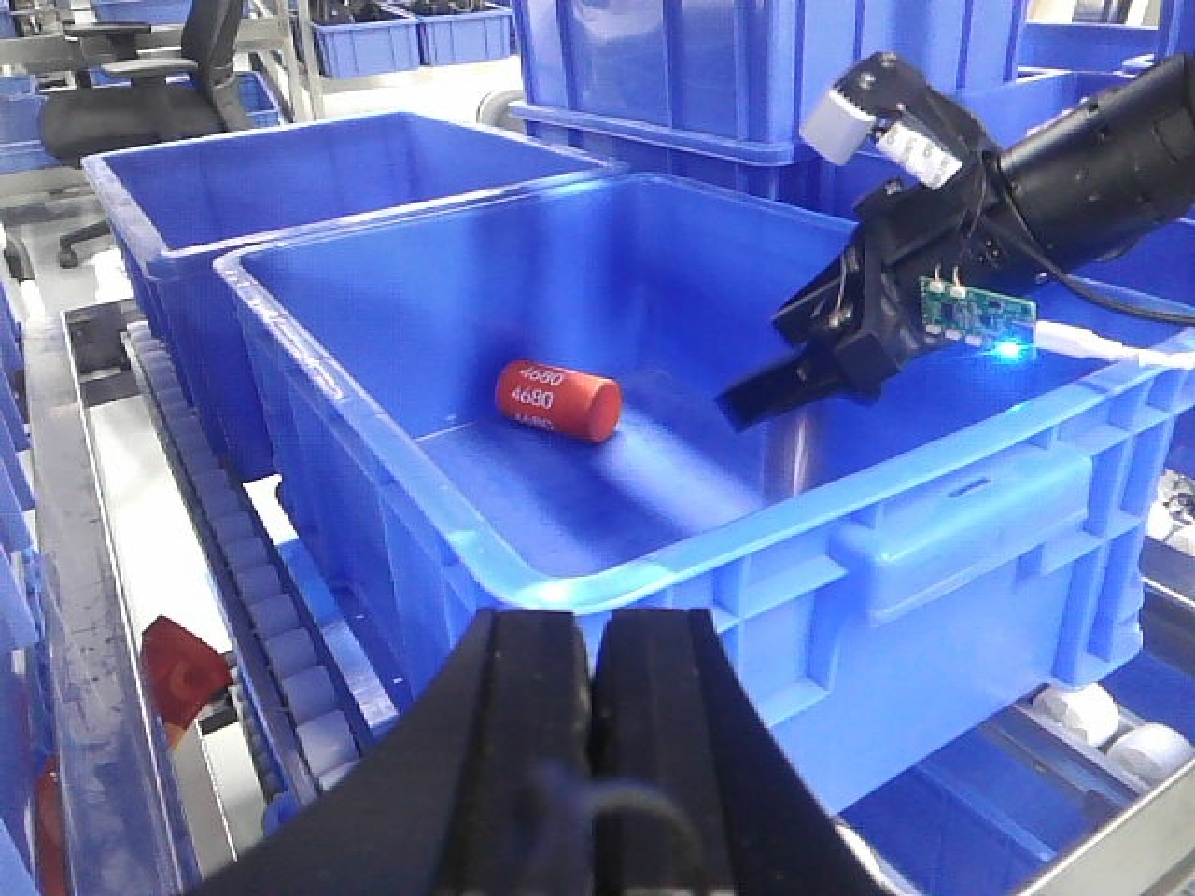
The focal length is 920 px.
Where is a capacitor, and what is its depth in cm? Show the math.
Position in the image: (559, 400)
Edges: (497, 382), (621, 416)
Size in pixels = √((621 − 497)² + (416 − 382)²) = 129 px
Physical size ≈ 9.4 cm
Distance from the camera = focal length × physical size / size in pixels = 920 × 9.4 / 129 = 67.0 cm
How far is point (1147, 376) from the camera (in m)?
0.331
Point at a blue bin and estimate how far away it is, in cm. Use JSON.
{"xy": [932, 516], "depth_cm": 29.0}
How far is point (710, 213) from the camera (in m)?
0.638
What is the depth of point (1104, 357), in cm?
35.9
